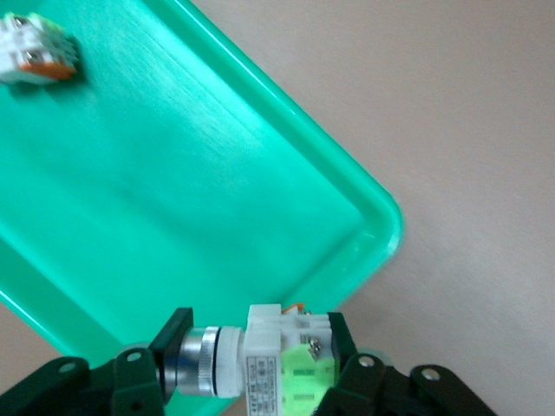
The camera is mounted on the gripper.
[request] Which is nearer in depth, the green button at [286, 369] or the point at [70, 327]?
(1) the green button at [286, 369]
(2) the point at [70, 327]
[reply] 1
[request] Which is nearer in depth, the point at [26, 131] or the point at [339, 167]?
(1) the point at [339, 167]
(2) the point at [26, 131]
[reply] 1
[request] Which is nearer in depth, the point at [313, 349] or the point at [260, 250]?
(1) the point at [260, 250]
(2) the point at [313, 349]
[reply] 2
